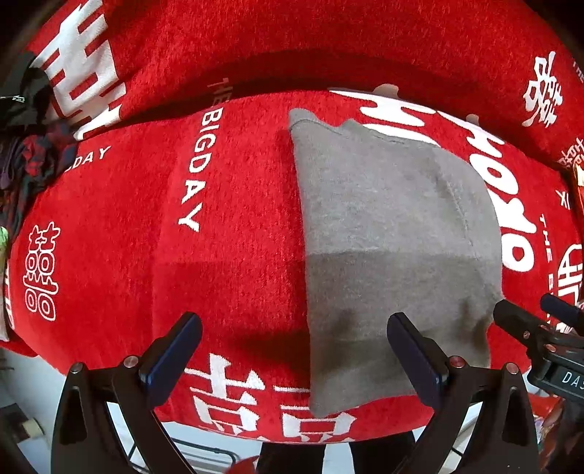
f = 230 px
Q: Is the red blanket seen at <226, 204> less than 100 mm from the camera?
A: no
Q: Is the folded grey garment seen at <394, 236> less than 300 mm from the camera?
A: yes
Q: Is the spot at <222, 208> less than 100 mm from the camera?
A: no
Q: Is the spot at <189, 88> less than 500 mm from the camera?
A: yes
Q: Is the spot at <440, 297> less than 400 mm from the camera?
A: yes
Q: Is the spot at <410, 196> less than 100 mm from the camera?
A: no
